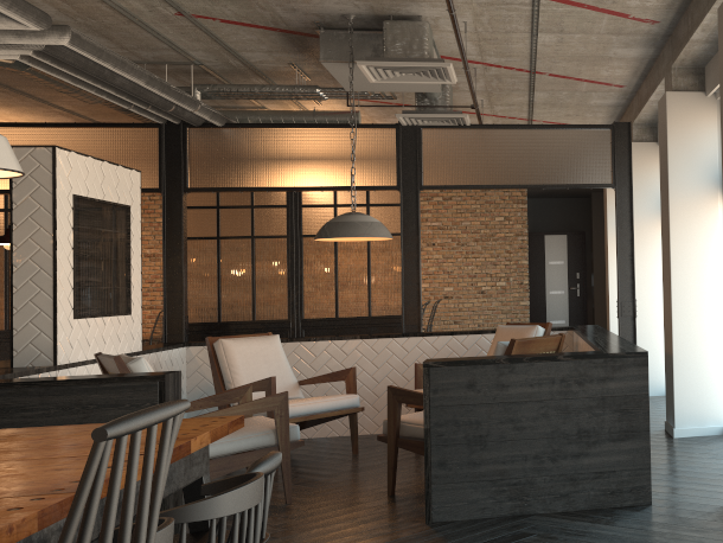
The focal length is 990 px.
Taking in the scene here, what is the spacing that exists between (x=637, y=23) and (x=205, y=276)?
5.46 meters

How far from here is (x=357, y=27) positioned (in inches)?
300

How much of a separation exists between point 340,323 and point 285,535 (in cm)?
533

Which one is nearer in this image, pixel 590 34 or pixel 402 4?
pixel 402 4

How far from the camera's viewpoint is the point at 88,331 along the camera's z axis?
287 inches

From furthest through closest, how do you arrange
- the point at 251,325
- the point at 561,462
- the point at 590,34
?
the point at 251,325 > the point at 590,34 > the point at 561,462

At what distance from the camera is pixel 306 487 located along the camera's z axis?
6690 millimetres

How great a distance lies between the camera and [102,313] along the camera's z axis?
24.6ft

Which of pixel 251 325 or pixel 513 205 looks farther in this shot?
pixel 513 205

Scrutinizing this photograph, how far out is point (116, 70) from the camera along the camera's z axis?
7528 mm

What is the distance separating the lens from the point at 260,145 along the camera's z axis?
9.81m

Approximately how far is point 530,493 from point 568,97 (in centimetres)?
568

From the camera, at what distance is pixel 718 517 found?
4.73 meters

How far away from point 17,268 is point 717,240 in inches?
176

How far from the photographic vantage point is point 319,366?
8929 mm

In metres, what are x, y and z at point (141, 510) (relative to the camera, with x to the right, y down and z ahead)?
(-0.32, 0.38, 1.82)

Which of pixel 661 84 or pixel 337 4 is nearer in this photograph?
pixel 337 4

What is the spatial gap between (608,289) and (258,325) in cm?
450

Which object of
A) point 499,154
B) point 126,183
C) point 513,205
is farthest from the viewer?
point 513,205

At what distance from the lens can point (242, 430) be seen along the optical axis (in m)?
6.30

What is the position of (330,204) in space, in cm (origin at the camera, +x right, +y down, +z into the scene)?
(-28, -67, 1076)

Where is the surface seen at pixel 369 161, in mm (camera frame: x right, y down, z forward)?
(73, -1004, 9667)

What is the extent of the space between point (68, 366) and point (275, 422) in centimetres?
142
